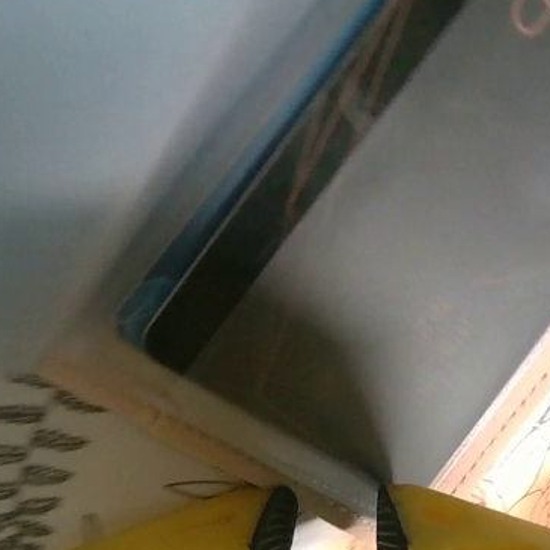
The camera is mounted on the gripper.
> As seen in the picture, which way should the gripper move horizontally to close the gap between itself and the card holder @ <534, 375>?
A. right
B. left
A.
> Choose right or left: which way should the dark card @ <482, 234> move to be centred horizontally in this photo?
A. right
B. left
B.
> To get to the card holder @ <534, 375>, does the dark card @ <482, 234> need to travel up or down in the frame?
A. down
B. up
A.
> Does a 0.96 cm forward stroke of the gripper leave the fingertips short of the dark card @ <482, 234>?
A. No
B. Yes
B.
